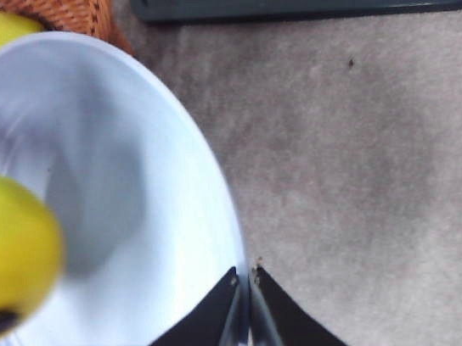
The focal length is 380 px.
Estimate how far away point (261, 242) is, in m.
0.262
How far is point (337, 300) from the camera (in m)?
0.235
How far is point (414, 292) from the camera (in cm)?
21.4
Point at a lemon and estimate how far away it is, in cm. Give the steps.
Pixel: (15, 237)
Edge pixels: (15, 182), (15, 313)
Apparent size = 313 - 182 = 131 px
Real size ≈ 6.0 cm
Distance = focal length * real size / apparent size = 380 * 6.0 / 131 = 17.4 cm
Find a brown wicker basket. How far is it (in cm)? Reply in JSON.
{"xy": [92, 25], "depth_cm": 26.1}
